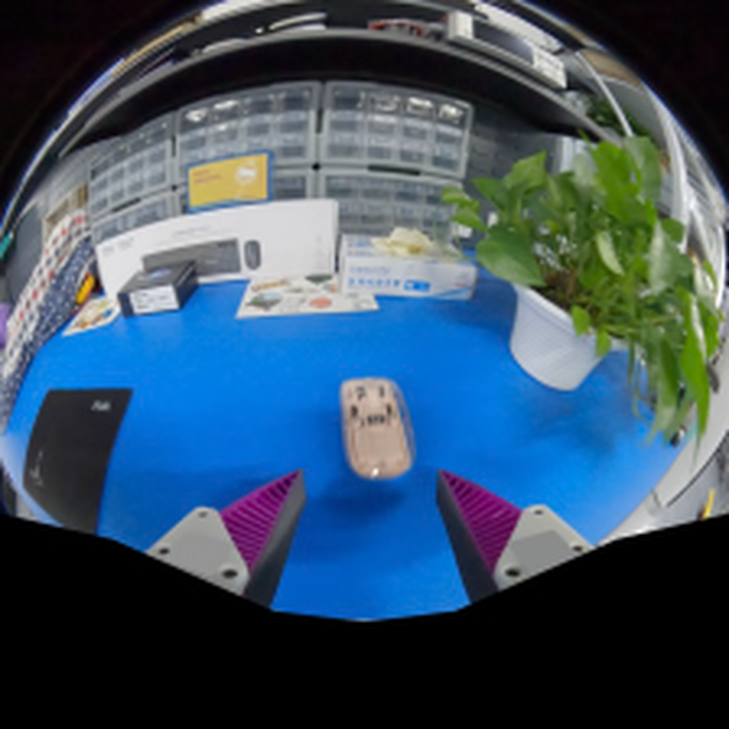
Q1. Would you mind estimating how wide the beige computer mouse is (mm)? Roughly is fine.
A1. 57 mm

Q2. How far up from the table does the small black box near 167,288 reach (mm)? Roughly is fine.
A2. 55 mm

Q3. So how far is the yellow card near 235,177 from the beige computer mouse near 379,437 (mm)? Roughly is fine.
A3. 443 mm

